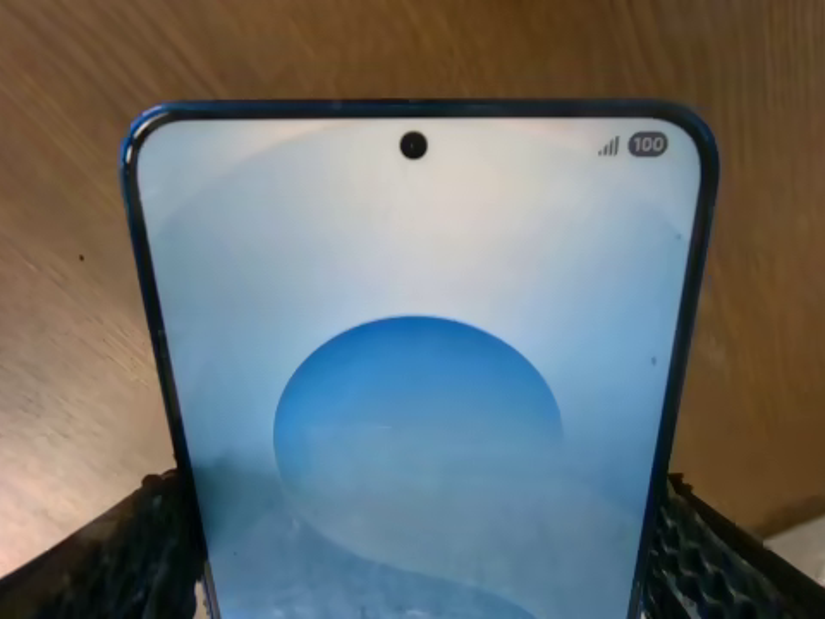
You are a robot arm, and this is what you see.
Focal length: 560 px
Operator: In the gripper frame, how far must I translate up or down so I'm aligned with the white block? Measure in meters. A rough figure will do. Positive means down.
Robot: 0.26
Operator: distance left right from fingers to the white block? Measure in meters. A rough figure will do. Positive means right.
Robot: 0.29
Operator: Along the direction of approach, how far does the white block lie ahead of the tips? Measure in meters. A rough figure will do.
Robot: 0.22
